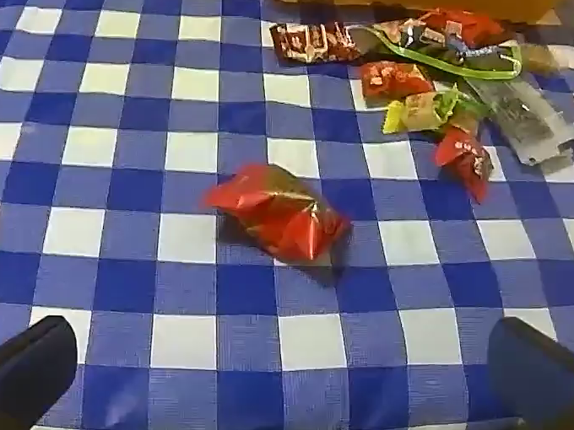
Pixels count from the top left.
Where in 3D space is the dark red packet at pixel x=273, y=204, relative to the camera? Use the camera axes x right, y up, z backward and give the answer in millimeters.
(-4, -16, -283)

